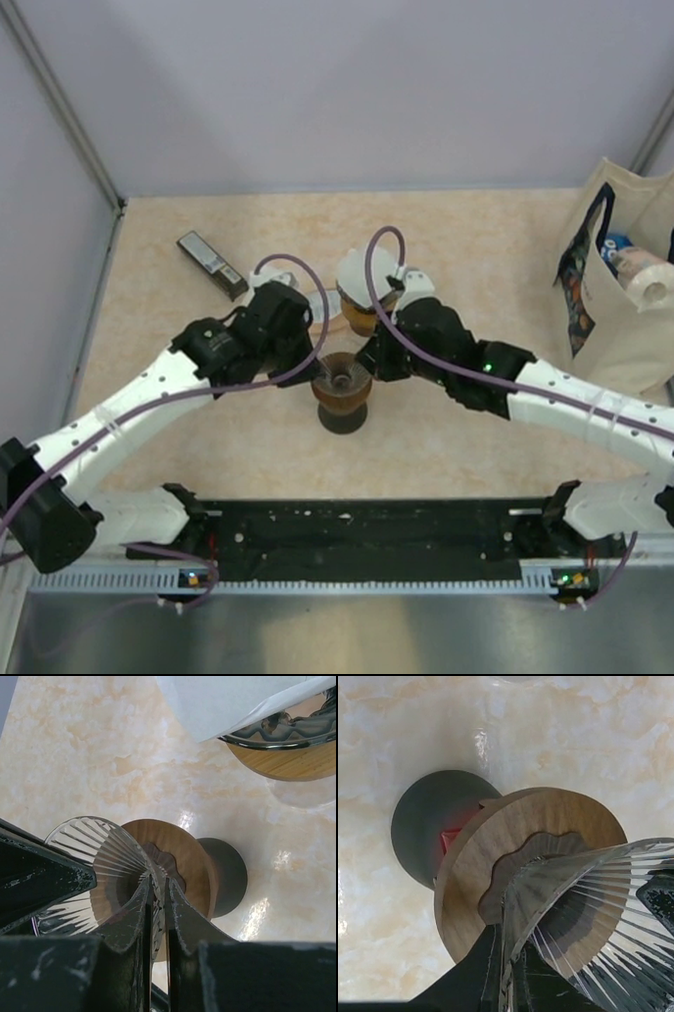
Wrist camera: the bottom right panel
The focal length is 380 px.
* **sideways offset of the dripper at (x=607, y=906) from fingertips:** Right 0.048 m
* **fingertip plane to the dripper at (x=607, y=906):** 0.030 m
